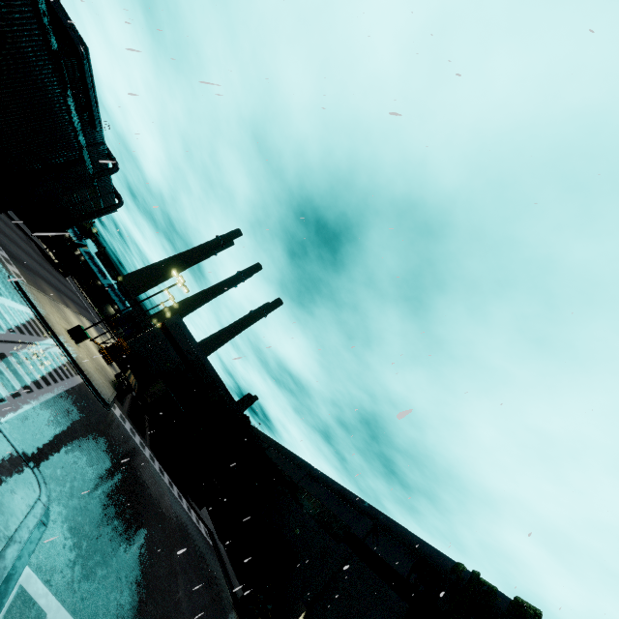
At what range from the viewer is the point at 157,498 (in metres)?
19.4

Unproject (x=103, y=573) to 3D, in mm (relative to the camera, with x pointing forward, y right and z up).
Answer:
(8789, -5836, -7484)

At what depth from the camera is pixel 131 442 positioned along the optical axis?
893 inches

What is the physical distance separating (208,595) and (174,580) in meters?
4.68

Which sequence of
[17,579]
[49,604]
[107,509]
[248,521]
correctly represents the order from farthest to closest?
[248,521] → [107,509] → [49,604] → [17,579]

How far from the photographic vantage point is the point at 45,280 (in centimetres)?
3525

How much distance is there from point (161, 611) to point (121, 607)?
2.80 m

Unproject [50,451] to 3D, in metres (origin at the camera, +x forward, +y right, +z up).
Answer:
(10.48, -8.76, -4.80)

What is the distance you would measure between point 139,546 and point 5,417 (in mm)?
7255

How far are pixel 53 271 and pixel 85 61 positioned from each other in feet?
110

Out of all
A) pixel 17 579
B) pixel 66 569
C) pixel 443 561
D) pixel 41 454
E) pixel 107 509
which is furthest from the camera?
pixel 443 561

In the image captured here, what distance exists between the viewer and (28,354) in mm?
14516

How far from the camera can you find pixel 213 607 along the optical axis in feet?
52.0

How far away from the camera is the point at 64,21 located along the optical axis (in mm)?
28922

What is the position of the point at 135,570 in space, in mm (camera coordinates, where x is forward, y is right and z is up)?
(10680, -5991, -8994)

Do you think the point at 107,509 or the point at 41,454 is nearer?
the point at 41,454

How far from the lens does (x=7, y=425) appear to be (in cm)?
905

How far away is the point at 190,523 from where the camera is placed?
77.4ft

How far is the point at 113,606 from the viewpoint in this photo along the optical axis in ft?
26.9

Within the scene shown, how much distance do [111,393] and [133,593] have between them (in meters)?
20.4

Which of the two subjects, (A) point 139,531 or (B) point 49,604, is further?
(A) point 139,531

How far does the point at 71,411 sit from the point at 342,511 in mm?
21850

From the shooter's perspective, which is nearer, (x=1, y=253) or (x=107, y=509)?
(x=107, y=509)
